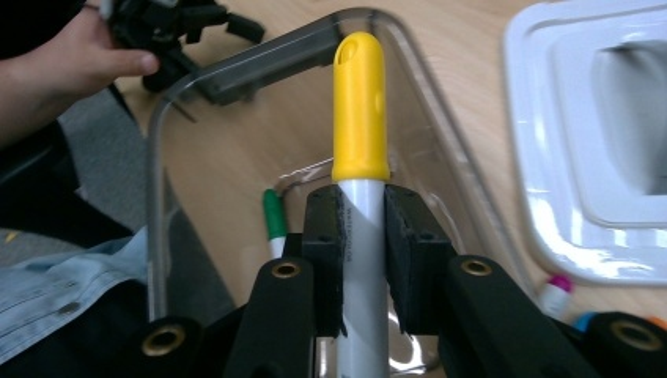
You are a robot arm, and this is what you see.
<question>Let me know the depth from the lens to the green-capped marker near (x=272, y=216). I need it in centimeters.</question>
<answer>It's roughly 30 centimeters from the lens.</answer>
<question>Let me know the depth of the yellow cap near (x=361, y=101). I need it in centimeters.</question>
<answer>It's roughly 11 centimeters from the lens.</answer>
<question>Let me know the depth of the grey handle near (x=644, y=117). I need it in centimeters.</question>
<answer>It's roughly 25 centimeters from the lens.</answer>
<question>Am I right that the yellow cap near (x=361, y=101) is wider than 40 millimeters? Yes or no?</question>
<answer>no</answer>
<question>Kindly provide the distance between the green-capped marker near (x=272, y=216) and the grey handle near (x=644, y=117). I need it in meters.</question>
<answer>Close to 0.29 meters.</answer>
